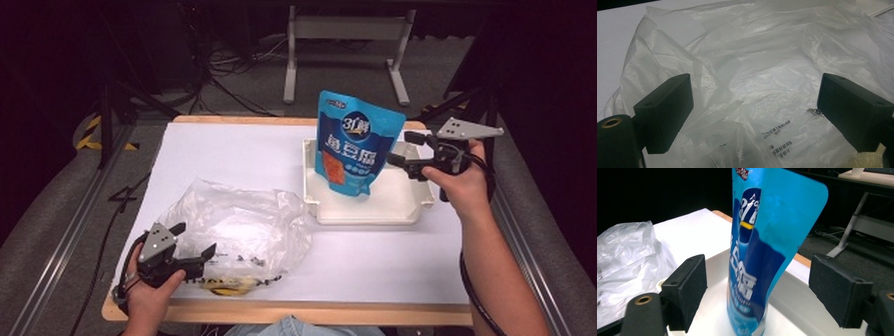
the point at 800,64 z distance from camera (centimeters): 22
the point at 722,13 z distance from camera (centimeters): 34
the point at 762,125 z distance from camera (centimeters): 16
